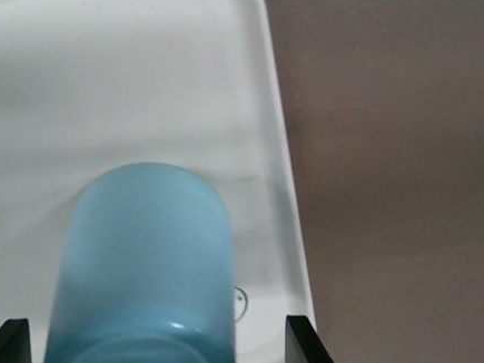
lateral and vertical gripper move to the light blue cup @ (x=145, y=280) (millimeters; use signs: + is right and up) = [-2, 31]
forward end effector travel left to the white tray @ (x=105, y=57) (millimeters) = 14
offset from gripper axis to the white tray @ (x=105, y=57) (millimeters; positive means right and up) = [-22, 102]
